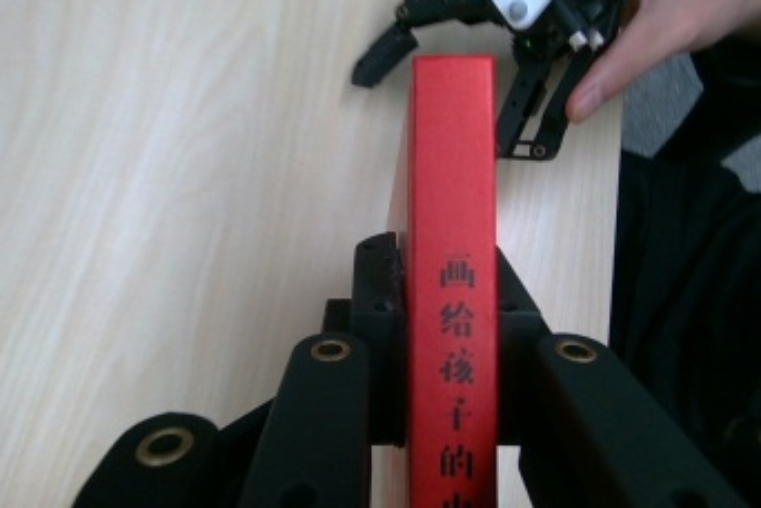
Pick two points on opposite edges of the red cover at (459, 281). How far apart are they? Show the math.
True size: about 1.3 cm
Endpoints: (408, 282), (495, 281)
Size in the image = sqrt((495 - 408)^2 + (282 - 281)^2) = 87 px
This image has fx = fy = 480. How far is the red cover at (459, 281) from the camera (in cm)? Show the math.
Depth = focal length * true size / size in the image = 480 * 1.3 / 87 = 7.2 cm
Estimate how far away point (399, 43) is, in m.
0.263
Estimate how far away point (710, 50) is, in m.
0.333
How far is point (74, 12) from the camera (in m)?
0.292
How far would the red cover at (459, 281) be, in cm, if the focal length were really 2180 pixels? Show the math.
Depth = focal length * true size / size in the image = 2180 * 1.3 / 87 = 32.6 cm
